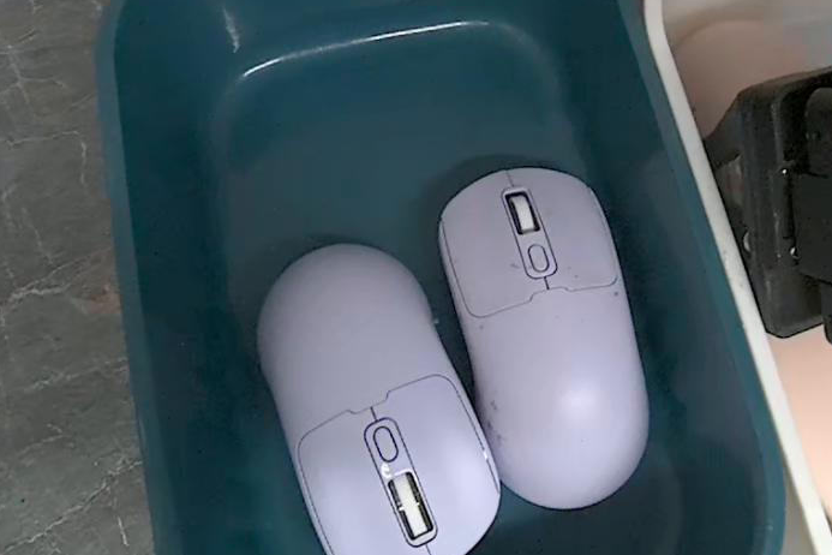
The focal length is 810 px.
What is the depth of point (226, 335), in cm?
27.8
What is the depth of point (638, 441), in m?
0.27
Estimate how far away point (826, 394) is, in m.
0.27
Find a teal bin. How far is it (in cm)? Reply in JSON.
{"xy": [369, 39], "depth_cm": 31.6}
